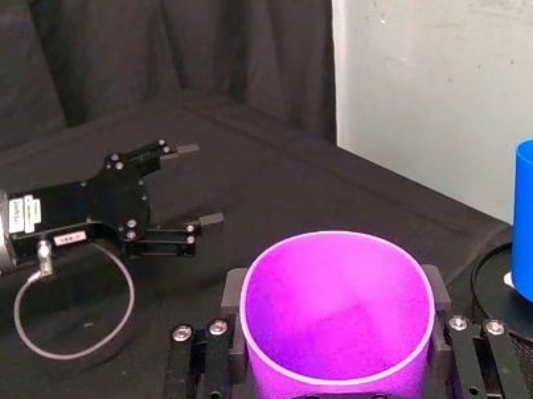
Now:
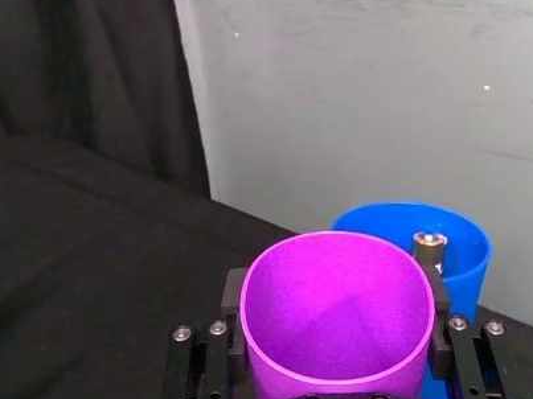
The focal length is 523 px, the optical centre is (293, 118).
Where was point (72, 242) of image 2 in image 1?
[244, 174]
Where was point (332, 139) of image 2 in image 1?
[462, 126]
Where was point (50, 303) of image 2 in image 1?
[233, 215]
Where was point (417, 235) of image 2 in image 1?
out of view
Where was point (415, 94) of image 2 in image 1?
out of view
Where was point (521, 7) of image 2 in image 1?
out of view
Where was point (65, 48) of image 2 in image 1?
[235, 19]
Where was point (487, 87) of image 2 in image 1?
out of view
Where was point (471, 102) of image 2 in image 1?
out of view
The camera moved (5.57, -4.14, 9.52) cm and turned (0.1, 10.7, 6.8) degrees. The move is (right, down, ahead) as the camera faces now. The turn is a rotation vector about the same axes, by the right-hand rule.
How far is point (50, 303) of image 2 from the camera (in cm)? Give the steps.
In image 1: (233, 215)
Lens distortion: small
With the camera's turn undone = (233, 215) rotated by (-0.1, -10.7, -6.8) degrees = (144, 232)
Parallax in x = 144 − 50 = 94 px
Pixels from centre = 144 − 293 = -149 px
Depth = (focal length × move right − pixels from centre × move ahead) / parallax = (523 × 5.57 − (-149) × 9.52) / 94 = (2913.11 − (-1418.48)) / 94 = 4331.59 / 94 = 46.1 cm
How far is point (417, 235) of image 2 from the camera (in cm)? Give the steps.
In image 1: out of view, so can't triangulate
Depth by eye ≈ 23.2 cm
